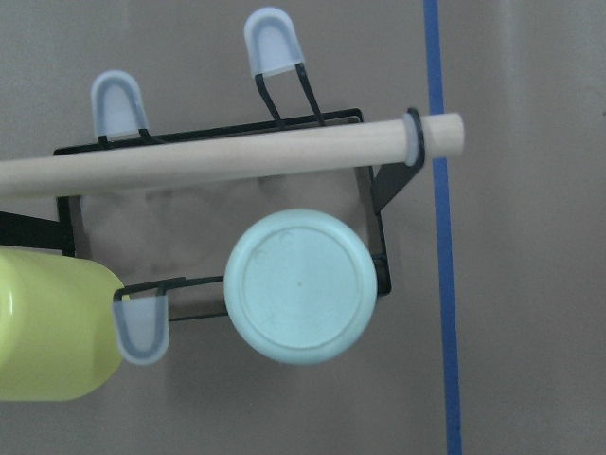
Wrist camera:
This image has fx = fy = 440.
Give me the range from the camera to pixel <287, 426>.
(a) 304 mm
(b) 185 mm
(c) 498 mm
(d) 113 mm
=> a
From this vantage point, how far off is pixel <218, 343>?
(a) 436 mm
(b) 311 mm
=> b
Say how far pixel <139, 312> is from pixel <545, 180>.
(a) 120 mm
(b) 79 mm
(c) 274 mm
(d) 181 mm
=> c
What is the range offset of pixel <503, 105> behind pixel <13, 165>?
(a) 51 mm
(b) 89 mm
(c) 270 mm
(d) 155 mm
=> d
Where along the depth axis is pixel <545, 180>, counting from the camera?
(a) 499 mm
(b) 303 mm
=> b
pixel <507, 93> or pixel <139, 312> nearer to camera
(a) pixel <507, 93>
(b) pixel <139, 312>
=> b
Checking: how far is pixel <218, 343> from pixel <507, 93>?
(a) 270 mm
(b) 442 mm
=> a
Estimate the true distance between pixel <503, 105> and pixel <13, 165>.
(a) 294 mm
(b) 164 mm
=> a
